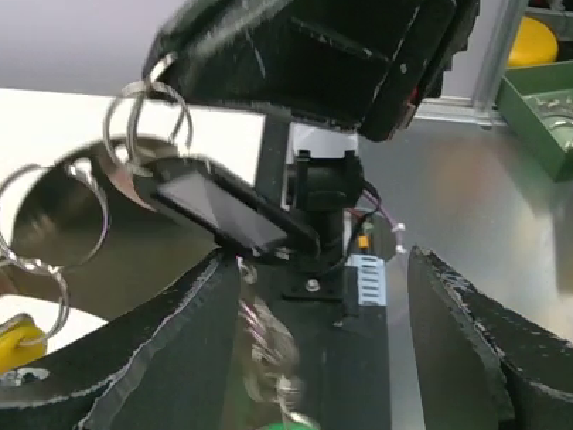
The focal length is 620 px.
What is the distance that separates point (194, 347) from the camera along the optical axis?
0.103 metres

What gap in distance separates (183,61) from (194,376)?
64mm

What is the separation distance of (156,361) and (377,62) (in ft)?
0.423

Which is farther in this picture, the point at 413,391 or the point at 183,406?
the point at 413,391

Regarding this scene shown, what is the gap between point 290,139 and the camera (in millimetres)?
872

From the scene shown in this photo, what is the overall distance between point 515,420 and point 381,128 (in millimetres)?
142

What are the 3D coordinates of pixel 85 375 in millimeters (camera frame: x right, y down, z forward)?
(-24, 19, 77)

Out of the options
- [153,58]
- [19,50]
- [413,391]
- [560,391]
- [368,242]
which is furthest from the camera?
[19,50]

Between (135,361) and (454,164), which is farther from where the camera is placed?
(454,164)

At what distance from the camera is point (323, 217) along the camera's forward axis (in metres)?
0.681

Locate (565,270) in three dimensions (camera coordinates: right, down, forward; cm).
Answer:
(34.0, 6.8, 72.7)

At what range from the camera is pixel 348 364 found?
0.632m

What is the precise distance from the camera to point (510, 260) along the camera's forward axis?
73.6 centimetres

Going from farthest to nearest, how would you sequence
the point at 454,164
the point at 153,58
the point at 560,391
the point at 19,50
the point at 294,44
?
the point at 19,50 > the point at 454,164 > the point at 294,44 > the point at 153,58 > the point at 560,391

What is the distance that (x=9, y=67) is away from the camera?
956 mm

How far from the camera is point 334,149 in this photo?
2.133 feet

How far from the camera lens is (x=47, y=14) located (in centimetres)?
88.9

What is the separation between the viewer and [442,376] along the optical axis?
0.349ft

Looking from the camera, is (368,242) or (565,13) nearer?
(368,242)

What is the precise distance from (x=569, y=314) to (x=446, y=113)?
0.372 m

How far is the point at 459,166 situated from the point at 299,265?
29.6 cm

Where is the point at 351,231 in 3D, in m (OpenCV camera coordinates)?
(0.079, 0.019, 0.737)

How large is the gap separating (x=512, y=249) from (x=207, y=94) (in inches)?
26.94
